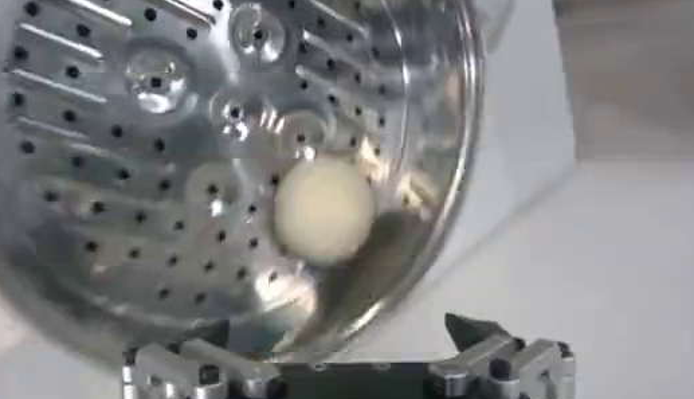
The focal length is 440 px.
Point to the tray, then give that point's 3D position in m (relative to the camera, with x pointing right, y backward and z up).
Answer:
(156,167), at (-0.117, -0.261, 0.020)

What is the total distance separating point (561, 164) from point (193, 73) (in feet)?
2.15

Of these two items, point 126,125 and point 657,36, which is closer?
point 126,125

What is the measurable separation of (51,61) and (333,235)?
0.19 metres

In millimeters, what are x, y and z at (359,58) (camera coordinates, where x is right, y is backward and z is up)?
(8, -327, 103)

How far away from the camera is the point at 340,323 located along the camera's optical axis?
28.1 cm

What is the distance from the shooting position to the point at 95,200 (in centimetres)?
24.5

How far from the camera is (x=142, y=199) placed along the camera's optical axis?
26.0 cm

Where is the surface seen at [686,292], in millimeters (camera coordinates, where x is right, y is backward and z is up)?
(348, -465, -95)

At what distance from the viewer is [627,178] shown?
26.37 inches

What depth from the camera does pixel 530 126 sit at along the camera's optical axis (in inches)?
27.04

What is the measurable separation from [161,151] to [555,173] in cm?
65.5

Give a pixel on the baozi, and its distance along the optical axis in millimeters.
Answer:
(322, 208), 286 millimeters

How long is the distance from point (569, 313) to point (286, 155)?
0.38 meters

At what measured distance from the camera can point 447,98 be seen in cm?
31.0

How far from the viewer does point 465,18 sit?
28.0cm

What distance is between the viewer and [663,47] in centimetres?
92.3

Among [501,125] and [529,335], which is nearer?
[529,335]
